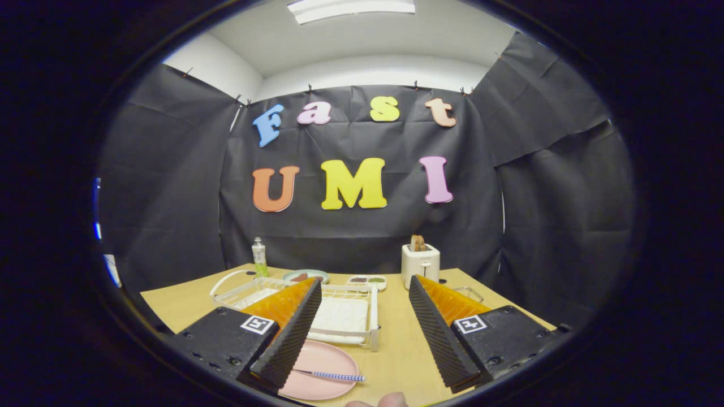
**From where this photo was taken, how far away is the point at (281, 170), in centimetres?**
around 99.0cm

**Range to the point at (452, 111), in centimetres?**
around 102.0cm

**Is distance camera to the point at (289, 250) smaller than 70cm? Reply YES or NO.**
NO

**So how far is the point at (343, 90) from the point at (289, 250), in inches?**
around 50.4in

